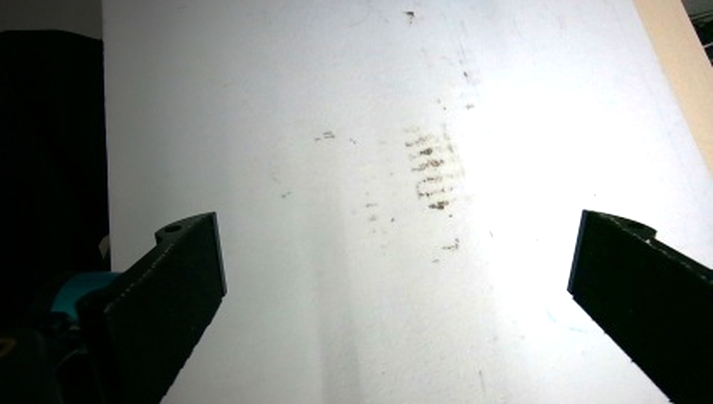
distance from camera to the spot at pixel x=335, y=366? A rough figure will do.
~25 centimeters
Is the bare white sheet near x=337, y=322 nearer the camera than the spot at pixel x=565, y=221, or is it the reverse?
the bare white sheet near x=337, y=322
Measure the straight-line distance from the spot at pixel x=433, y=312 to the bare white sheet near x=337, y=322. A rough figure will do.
~7 centimeters
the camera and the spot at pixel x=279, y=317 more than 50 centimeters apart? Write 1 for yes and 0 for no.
0
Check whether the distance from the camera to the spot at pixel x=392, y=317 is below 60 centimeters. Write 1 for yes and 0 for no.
1
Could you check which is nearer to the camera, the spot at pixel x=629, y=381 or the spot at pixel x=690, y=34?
the spot at pixel x=629, y=381
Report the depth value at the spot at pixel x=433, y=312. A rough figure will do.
~27 centimeters
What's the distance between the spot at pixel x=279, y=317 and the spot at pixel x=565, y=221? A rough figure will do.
~24 centimeters
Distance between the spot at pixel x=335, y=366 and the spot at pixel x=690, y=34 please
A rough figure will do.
~52 centimeters
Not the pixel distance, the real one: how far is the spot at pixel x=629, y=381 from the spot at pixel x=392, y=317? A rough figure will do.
~19 centimeters
